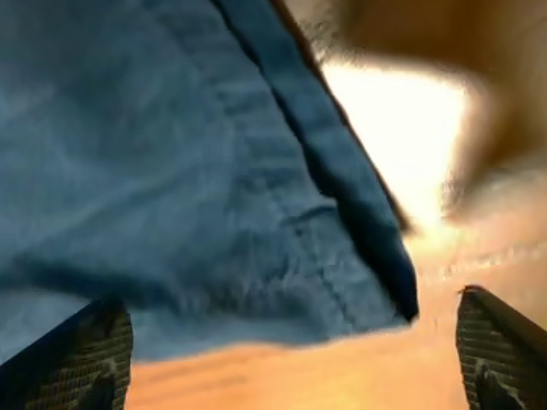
[INFO] gripper translation to the blue cloth at 85,144: 4.5 cm left; 2.7 cm up; 2.6 cm forward
